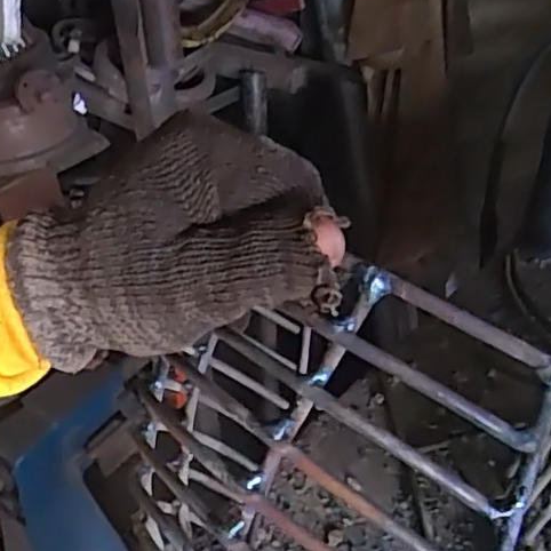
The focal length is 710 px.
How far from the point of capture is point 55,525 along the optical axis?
1153mm

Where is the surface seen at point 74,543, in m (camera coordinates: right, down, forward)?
(-0.344, 0.460, 1.196)

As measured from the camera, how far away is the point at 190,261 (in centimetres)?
23.4

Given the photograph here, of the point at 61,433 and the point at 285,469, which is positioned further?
the point at 61,433

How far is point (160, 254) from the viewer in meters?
0.238

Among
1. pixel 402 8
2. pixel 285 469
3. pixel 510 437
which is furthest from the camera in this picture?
pixel 402 8

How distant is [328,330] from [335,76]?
1001 mm

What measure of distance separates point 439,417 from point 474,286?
0.483ft

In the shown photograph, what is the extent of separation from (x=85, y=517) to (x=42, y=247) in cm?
103.7

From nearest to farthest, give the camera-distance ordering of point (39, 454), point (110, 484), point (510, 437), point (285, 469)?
point (510, 437) < point (285, 469) < point (39, 454) < point (110, 484)

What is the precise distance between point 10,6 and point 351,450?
734 mm

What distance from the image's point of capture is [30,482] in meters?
1.092

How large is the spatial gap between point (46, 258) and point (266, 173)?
0.092m

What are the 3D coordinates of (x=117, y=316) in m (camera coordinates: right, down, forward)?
(-0.056, 0.014, 0.250)

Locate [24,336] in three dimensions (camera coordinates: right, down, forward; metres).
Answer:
(-0.097, 0.024, 0.269)

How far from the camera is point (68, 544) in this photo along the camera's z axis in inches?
46.88

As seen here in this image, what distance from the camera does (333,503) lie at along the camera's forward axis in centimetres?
42.4

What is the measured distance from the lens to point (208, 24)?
128.2 cm

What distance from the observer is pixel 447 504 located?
1.388 ft

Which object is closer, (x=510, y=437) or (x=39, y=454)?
(x=510, y=437)

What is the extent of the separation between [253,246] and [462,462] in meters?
0.286

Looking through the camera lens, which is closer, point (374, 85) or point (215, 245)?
point (215, 245)

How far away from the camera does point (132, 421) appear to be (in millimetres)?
1204
